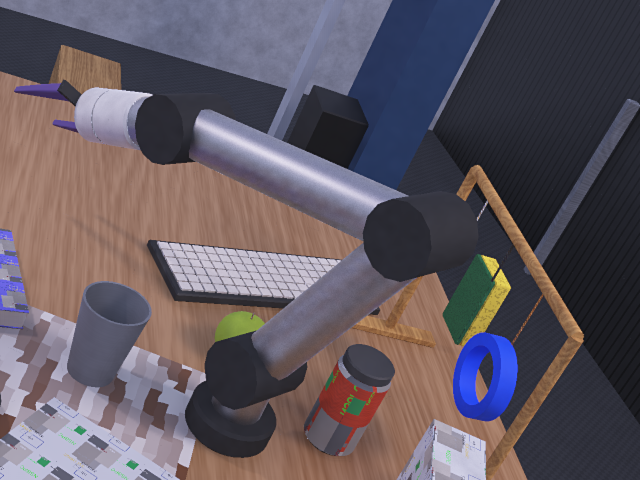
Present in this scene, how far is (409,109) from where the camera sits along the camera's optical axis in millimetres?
2934

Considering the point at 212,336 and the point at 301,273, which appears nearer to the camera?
the point at 212,336

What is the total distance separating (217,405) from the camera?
4.198 ft

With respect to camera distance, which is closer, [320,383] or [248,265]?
[320,383]

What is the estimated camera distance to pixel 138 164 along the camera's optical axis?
1.793m

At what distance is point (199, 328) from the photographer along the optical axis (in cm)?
147.3

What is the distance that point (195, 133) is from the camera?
1.251 m

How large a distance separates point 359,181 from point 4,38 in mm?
3358

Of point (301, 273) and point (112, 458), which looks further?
point (301, 273)

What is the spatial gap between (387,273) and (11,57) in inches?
129.54

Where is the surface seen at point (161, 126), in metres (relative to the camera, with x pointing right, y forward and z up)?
(-0.186, 1.263, 0.133)

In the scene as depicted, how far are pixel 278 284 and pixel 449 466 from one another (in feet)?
2.009

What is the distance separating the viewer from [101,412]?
4.102 feet

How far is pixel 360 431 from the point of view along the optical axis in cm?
134.5

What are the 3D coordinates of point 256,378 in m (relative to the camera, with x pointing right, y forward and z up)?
(-0.072, 1.215, -0.156)

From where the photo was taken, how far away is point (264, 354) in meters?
1.221

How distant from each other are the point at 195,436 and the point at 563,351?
1.444 ft

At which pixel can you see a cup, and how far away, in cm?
(104, 336), 123.3 cm
